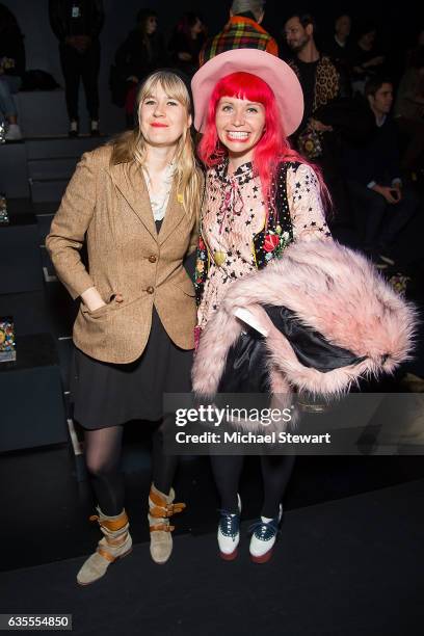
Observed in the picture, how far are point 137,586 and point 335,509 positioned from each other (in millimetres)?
790

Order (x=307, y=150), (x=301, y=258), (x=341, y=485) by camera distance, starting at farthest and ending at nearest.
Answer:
(x=307, y=150) > (x=341, y=485) > (x=301, y=258)

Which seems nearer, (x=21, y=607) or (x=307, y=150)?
(x=21, y=607)

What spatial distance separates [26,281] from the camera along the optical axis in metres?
3.92

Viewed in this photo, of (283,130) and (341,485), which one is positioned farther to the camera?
(341,485)

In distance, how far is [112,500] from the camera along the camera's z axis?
6.33ft

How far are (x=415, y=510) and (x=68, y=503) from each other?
133 centimetres

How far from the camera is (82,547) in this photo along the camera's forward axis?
210 cm

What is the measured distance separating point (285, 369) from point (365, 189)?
3.37 metres

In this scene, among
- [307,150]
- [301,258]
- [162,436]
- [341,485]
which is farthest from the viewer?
[307,150]

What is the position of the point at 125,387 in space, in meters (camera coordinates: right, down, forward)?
(-0.27, 0.21, 1.83)

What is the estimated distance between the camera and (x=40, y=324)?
362cm

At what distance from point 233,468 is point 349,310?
28.5 inches

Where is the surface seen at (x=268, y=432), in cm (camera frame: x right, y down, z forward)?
(17, 35, 183)

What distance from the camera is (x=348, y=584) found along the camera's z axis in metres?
1.90

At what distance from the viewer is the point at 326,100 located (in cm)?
339

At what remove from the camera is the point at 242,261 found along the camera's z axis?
177 centimetres

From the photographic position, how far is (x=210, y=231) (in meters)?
1.80

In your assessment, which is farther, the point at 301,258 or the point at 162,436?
the point at 162,436

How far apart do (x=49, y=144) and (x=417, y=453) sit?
4.25 metres

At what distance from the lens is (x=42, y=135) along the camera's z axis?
19.4 feet

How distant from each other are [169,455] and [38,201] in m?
3.83

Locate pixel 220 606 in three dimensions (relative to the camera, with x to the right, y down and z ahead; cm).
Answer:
(3, 89, 182)
